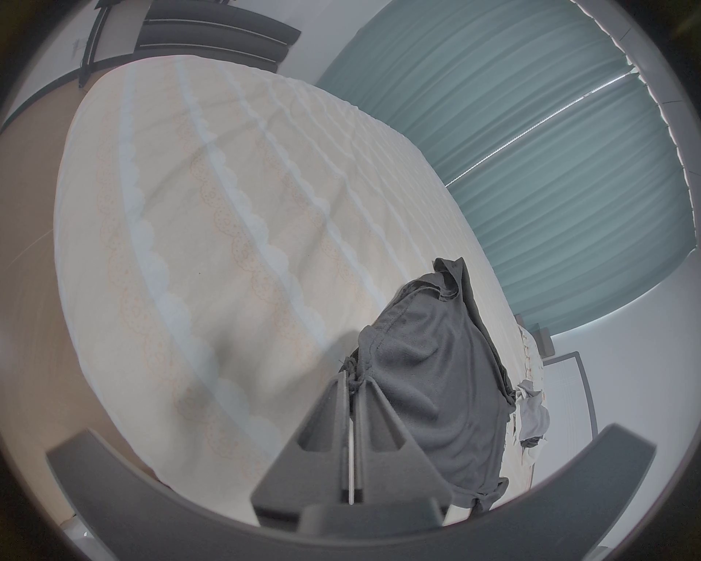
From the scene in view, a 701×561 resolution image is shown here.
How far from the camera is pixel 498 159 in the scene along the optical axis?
3.271ft

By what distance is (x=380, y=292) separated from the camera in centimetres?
19.9

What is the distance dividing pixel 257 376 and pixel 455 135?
173.6 cm

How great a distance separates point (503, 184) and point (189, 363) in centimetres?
173.6

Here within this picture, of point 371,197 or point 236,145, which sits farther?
point 371,197

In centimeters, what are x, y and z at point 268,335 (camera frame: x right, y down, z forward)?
(-5.2, 3.6, 11.4)

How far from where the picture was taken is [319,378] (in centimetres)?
12.4

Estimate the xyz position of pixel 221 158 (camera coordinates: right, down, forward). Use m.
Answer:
(-0.114, -0.109, 0.131)

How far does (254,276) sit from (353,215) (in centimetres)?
14.4

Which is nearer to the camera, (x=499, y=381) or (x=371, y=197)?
(x=371, y=197)

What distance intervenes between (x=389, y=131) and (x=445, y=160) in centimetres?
82.3

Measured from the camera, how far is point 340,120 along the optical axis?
1.143 feet

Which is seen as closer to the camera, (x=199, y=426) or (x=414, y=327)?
(x=199, y=426)

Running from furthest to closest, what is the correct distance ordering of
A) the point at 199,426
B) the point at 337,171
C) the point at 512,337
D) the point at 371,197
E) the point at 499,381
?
1. the point at 512,337
2. the point at 499,381
3. the point at 371,197
4. the point at 337,171
5. the point at 199,426

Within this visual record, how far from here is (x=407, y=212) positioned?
0.345m

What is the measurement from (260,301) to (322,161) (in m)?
0.206

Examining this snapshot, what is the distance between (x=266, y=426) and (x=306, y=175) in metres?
0.232

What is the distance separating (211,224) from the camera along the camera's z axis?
4.39 inches

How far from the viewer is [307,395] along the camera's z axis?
0.114 meters

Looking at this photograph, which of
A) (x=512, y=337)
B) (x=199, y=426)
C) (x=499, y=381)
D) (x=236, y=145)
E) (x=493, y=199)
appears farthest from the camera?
(x=493, y=199)

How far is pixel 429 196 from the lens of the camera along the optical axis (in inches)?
21.40

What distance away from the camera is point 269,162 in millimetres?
167

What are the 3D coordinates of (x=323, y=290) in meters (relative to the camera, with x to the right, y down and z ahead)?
(-0.021, 0.009, 0.156)
